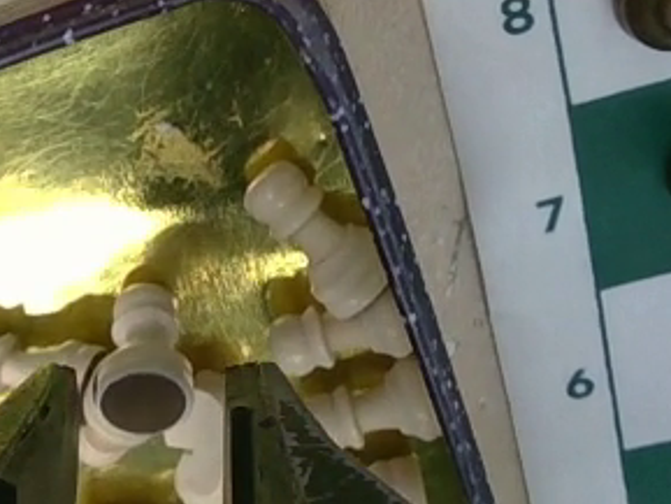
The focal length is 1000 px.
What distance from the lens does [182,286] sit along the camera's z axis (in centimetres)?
18.4

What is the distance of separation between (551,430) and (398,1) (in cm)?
9.1

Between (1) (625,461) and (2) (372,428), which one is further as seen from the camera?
(1) (625,461)

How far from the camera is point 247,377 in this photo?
14.3 cm

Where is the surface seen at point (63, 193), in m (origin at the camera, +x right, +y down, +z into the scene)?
(-0.049, -0.010, 0.176)

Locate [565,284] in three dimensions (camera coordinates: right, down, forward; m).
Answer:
(0.042, 0.006, 0.191)

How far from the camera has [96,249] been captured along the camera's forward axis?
0.594ft

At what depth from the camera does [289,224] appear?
16.8cm

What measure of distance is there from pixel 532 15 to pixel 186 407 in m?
0.087

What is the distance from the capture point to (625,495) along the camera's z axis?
0.695ft

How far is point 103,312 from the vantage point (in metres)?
0.186

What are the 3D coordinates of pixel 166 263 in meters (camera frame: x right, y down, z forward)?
(-0.032, 0.002, 0.183)

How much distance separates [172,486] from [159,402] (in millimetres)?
41

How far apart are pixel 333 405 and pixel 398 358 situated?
0.048 feet

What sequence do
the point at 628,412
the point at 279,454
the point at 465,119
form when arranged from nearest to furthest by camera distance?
the point at 279,454, the point at 465,119, the point at 628,412

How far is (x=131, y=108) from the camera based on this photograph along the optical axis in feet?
0.558

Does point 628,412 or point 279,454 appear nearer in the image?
point 279,454

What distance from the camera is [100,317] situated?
0.187 meters

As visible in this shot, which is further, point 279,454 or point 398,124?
point 398,124

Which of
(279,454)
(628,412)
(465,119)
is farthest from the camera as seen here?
(628,412)

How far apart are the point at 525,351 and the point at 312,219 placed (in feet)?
0.177

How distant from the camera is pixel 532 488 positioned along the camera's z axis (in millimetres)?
210

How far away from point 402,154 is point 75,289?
0.215ft
